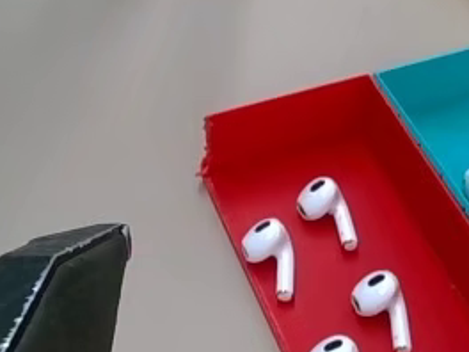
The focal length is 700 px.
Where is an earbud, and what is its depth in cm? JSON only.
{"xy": [318, 201], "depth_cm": 26.5}
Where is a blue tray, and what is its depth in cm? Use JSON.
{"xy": [453, 105], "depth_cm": 31.0}
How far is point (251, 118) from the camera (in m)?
0.266
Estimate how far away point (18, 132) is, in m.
0.284
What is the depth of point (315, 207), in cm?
26.5
